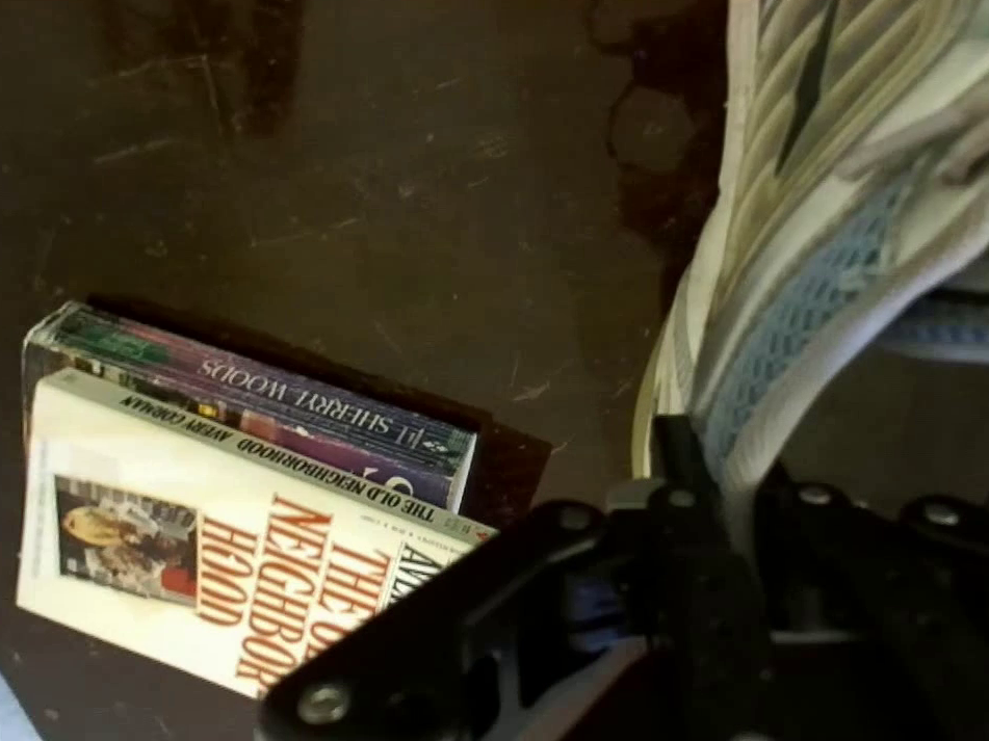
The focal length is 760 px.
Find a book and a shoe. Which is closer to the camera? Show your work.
Book: pixel (385, 443), depth ≈ 28.2 cm
Shoe: pixel (903, 176), depth ≈ 11.1 cm
Comparison: 11.1 < 28.2
Closer to the camera: shoe
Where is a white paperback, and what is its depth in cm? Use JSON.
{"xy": [218, 552], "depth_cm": 28.1}
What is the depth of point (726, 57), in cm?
23.5
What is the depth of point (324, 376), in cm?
30.3
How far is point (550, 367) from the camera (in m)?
0.285
